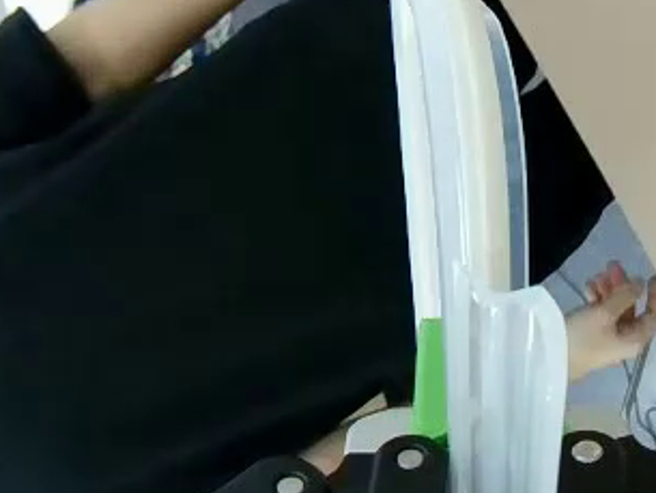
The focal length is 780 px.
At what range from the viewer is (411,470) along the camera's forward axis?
103 millimetres

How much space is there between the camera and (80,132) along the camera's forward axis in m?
0.569

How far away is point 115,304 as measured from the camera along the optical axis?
523mm

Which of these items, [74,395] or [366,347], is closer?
[74,395]

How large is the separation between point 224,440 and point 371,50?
1.083 ft

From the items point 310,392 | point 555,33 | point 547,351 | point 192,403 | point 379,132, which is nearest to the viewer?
point 547,351

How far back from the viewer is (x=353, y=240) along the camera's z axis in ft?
1.927

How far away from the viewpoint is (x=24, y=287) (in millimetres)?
508

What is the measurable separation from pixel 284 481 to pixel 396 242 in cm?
49.9

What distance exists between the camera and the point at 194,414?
1.740ft

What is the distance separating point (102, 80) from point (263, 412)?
29.6cm

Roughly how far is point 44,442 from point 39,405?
0.081ft

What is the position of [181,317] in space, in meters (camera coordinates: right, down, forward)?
(-0.102, 0.050, 0.535)

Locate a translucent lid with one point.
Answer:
[465,123]

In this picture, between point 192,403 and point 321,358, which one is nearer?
point 192,403

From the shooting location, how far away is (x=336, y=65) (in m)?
0.620

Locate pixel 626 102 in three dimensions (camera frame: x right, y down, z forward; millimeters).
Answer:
(191, -91, 469)

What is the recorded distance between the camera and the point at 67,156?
55.6 centimetres
